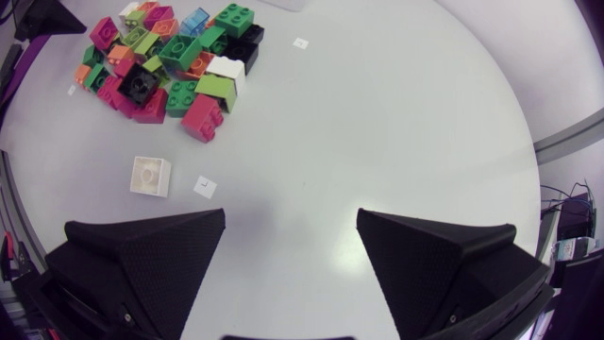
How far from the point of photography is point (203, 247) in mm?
79

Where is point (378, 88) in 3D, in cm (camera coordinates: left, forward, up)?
(-10.3, 23.5, 8.6)

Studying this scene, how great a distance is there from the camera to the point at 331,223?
7.38 inches

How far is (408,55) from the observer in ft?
0.867

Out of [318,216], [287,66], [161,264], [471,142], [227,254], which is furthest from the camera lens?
[471,142]

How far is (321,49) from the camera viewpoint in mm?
236

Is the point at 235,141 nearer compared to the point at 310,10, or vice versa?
the point at 235,141

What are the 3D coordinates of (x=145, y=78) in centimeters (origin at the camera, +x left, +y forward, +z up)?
(13.2, 15.0, 7.2)

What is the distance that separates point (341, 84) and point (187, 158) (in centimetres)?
17.8

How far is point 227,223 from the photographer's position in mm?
174

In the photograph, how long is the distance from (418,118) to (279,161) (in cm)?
18.2

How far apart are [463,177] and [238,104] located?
0.988ft

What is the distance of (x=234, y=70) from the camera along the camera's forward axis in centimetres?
17.7

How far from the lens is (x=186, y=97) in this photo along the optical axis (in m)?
0.173

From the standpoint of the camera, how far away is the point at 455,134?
242 millimetres

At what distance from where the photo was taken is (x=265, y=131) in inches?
7.87

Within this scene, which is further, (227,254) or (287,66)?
(287,66)

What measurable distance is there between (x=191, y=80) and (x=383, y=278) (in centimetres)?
22.0

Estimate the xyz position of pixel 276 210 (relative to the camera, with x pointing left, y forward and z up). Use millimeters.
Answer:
(15, 184, -44)

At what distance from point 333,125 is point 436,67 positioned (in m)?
0.234

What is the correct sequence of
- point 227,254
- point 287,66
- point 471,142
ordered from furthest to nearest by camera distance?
point 471,142
point 287,66
point 227,254

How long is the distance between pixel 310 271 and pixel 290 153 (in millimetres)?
110

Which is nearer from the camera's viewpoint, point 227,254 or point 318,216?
point 227,254
